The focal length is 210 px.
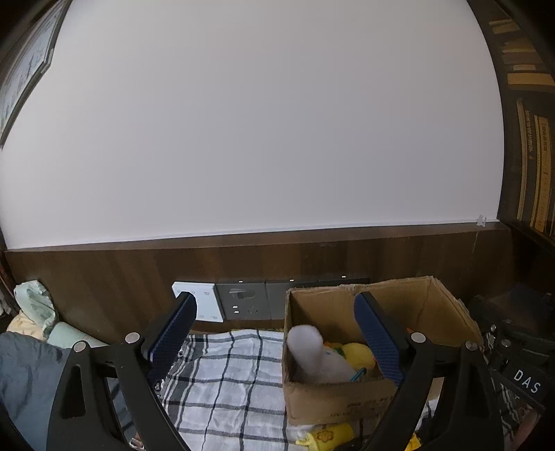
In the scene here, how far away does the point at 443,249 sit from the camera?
11.60 inches

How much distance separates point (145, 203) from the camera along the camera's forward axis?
35.4 cm

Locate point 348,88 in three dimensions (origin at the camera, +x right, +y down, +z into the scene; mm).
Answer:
(111, -221, 253)

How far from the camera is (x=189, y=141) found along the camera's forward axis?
305 millimetres

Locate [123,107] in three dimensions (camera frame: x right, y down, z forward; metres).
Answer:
(-0.291, -0.246, 0.279)

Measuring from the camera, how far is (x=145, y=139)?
0.31 metres

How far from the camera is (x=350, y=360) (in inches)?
10.04

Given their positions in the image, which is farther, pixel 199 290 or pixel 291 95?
pixel 199 290

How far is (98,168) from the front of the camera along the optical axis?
0.33m

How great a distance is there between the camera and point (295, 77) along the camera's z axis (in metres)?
0.25

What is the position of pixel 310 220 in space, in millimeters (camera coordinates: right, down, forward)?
(58, -25, 342)

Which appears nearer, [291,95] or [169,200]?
[291,95]

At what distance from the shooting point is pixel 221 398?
0.26 m

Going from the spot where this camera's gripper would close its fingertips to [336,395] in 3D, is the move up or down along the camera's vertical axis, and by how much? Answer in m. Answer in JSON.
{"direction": "down", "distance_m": 0.119}

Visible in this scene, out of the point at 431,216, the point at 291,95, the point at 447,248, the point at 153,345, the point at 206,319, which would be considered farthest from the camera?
the point at 206,319

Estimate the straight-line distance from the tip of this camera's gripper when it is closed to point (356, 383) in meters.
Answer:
0.12

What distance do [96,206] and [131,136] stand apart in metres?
0.20

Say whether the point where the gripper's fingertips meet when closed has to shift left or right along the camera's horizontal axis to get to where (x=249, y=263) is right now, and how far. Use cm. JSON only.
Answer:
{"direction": "left", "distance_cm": 4.0}

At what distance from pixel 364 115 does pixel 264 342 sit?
42.3 cm

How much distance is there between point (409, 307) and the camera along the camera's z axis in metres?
0.28

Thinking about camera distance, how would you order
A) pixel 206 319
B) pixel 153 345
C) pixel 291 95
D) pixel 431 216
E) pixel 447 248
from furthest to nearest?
1. pixel 206 319
2. pixel 431 216
3. pixel 447 248
4. pixel 291 95
5. pixel 153 345

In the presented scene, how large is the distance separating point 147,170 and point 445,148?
540 mm

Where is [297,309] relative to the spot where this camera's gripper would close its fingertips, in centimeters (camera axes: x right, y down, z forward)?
(3.3, 7.4, 16.7)

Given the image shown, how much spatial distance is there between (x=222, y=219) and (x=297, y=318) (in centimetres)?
20.1

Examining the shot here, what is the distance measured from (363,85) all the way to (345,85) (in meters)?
0.03

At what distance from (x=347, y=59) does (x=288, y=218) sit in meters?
0.28

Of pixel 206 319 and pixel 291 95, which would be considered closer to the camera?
pixel 291 95
